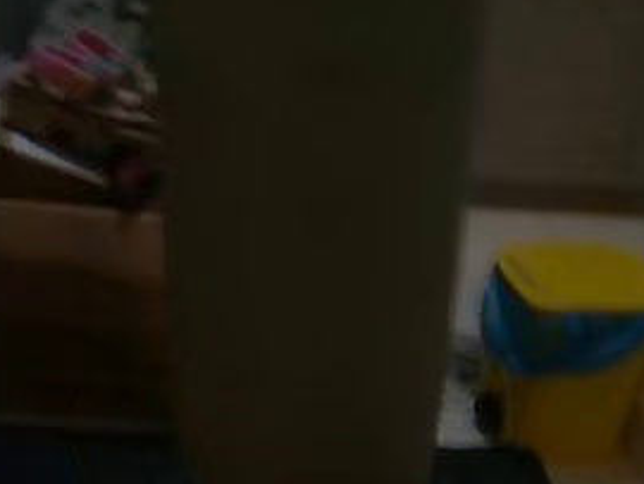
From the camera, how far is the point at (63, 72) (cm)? 131.5cm
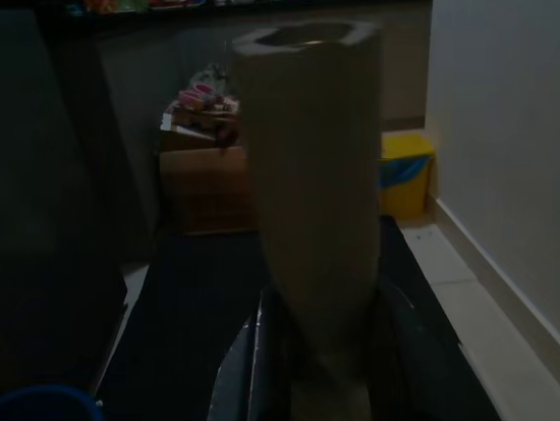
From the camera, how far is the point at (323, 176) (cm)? 6.6cm
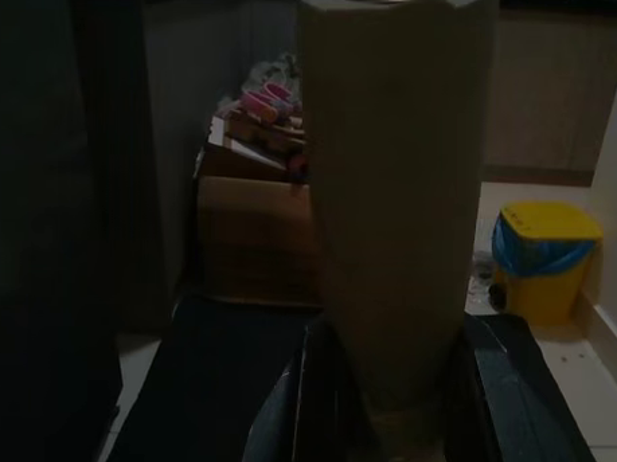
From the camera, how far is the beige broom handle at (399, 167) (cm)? 6.6cm
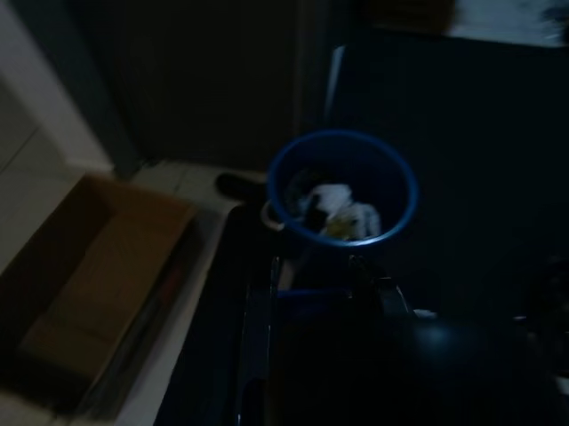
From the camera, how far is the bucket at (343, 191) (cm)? 75.2cm
